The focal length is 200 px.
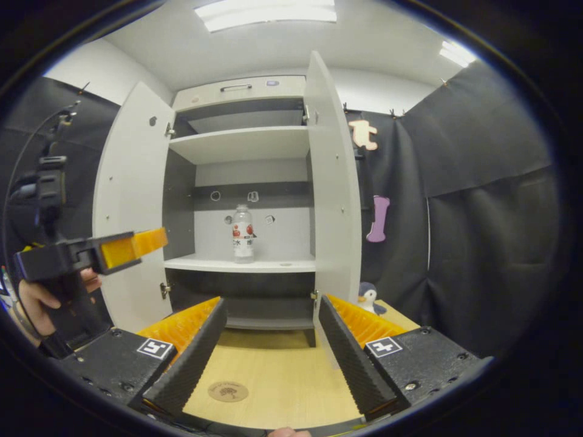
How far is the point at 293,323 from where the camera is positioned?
1.924 feet

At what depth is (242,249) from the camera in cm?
61.0

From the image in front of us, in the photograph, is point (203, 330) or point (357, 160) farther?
point (357, 160)

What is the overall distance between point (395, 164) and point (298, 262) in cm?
95.1

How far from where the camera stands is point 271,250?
0.81 metres

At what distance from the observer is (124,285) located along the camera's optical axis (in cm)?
32.0

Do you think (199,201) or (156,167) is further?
(199,201)

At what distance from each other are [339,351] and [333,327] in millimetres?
21

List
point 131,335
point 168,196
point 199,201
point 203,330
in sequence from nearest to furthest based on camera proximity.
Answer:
point 131,335 → point 203,330 → point 168,196 → point 199,201

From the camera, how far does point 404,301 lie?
3.505ft

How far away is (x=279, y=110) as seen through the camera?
0.63 m

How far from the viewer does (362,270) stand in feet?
3.54

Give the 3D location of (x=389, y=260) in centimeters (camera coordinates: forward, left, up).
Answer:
(107.8, -61.7, -28.8)

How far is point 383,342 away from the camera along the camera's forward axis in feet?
0.23

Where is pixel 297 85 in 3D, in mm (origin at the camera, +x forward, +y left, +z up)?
(544, -40, 536)

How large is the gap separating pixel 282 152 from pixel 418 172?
919mm

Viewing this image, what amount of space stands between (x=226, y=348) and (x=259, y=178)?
0.79 meters

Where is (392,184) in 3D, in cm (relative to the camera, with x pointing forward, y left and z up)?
(106.7, -62.1, 23.7)

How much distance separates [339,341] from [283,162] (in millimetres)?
813

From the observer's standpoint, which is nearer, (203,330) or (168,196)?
(203,330)

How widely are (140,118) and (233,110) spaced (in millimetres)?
348

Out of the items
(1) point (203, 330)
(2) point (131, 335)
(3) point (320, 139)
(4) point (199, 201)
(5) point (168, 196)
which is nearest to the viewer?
(2) point (131, 335)

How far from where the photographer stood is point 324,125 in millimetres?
363
